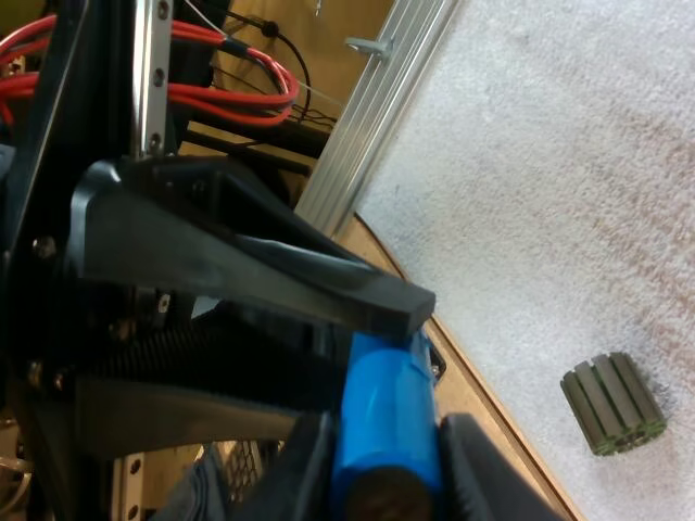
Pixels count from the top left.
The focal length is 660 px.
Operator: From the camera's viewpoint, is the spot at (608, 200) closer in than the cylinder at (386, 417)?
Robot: no
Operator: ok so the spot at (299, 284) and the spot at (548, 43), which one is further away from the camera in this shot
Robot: The spot at (548, 43) is the farther one.
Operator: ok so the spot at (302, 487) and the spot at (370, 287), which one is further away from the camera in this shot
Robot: The spot at (370, 287), by depth.
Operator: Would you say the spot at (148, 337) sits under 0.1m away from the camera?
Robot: no
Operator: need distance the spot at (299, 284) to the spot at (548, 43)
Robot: Approximately 0.389m.
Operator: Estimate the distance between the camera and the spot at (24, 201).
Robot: Somewhere near 0.150m.
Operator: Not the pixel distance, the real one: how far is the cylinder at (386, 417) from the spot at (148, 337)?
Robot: I get 0.095m.
